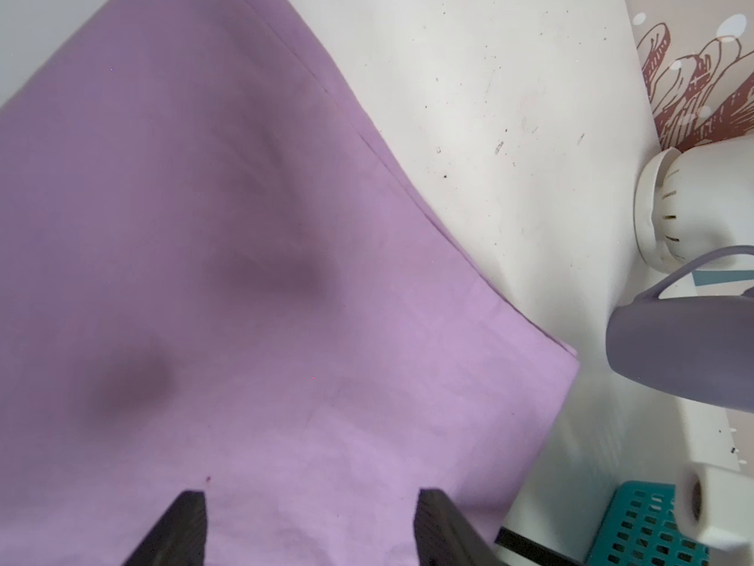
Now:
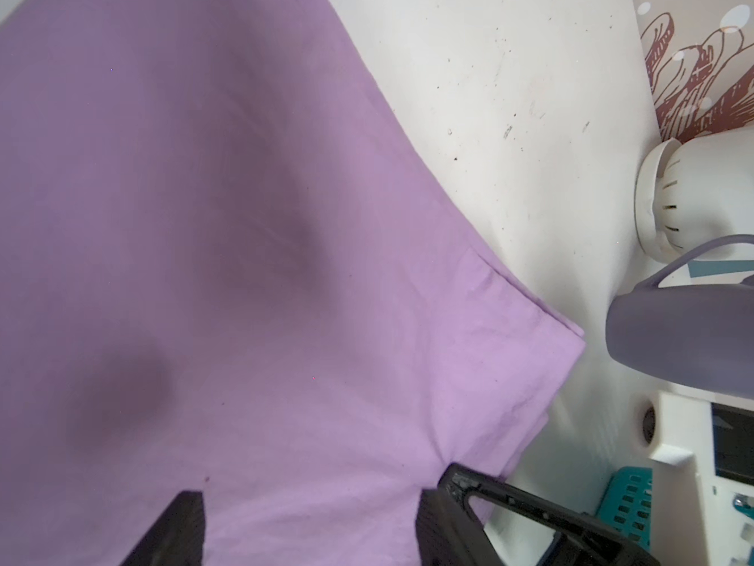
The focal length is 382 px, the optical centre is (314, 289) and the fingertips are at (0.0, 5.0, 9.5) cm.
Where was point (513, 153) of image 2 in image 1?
[505, 168]
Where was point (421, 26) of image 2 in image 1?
[408, 47]
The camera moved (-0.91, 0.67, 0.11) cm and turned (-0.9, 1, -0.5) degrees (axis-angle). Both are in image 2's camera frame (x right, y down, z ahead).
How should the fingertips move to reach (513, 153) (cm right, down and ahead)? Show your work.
Same point in image 1: (505, 168)
Lens distortion: small
Corrected for the turn = (505, 168) rotated by (0.9, -1, 0.5) degrees = (499, 164)
Shift in x = 499 - 513 = -14 px
Pixels from centre = 499 - 314 = 185 px
Depth = (focal length * move right - pixels from centre * move ahead) / shift = (382 * (-0.91) - 185 * 0.11) / (-14) = (-347.62 - 20.35) / (-14) = -367.97 / (-14) = 26.3 cm
Right of the camera ~ 13.7 cm
Down from the camera ~ -8.8 cm
From the fingertips = (right, down, depth) - fingertips = (13.7, -8.8, 26.3) - (0.0, 5.0, 9.5) = (13.7, -13.8, 16.8) cm
Between the fingers? no
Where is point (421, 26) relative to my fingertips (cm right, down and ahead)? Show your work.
Same point in image 1: (408, 47)
Lens distortion: small
Corrected for the turn = (408, 47) rotated by (0.9, -1, 0.5) degrees = (404, 40)
Shift in x = 404 - 421 = -17 px
Pixels from centre = 404 - 314 = 90 px
Depth = (focal length * move right - pixels from centre * move ahead) / shift = (382 * (-0.91) - 90 * 0.11) / (-17) = (-347.62 - 9.9) / (-17) = -357.52 / (-17) = 21.0 cm
Right of the camera ~ 5.9 cm
Down from the camera ~ -13.5 cm
From the fingertips = (right, down, depth) - fingertips = (5.9, -13.5, 21.0) - (0.0, 5.0, 9.5) = (5.9, -18.5, 11.5) cm
Between the fingers? no
